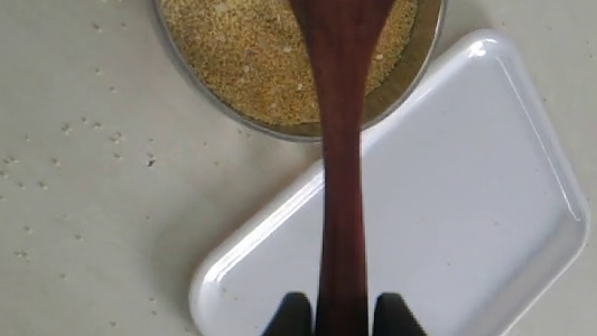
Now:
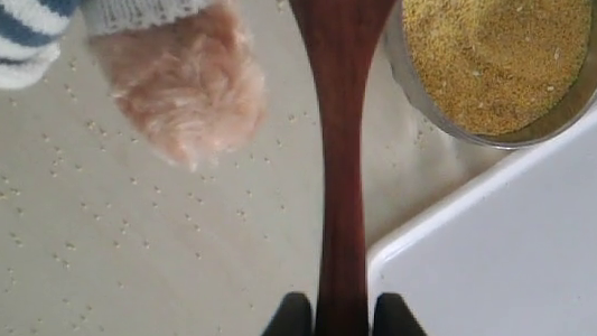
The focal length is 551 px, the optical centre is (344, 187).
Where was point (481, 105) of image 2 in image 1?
[300, 87]
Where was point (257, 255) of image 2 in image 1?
[56, 300]
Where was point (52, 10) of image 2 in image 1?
out of view
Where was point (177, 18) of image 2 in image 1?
out of view
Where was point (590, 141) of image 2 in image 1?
[444, 98]
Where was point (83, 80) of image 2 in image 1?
out of view
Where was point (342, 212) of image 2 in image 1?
moved
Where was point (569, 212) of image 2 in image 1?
[429, 178]
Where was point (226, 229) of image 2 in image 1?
[6, 277]
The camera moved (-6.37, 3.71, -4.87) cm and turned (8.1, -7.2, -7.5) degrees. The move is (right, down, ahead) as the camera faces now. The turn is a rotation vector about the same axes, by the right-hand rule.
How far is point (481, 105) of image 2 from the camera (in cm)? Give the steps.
Match in image 1: (300, 87)
Lens distortion: small
With the camera's turn undone = (300, 87) rotated by (-8.1, 7.2, 7.5) degrees = (378, 166)
Disparity in x = 378 − 481 = -103 px
Pixels from centre = 378 − 344 = 34 px
Depth = (focal length × move right − pixels from centre × move ahead) / disparity = (551 × (-6.37) − 34 × (-4.87)) / (-103) = (-3509.87 − (-165.58)) / (-103) = -3344.29 / (-103) = 32.5 cm
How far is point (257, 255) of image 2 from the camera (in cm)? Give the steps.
Match in image 1: (56, 300)
Lens distortion: small
With the camera's turn undone = (56, 300) rotated by (-8.1, 7.2, 7.5) degrees = (114, 341)
Disparity in x = 114 − 257 = -143 px
Pixels from centre = 114 − 344 = -230 px
Depth = (focal length × move right − pixels from centre × move ahead) / disparity = (551 × (-6.37) − (-230) × (-4.87)) / (-143) = (-3509.87 − 1120.1) / (-143) = -4629.97 / (-143) = 32.4 cm
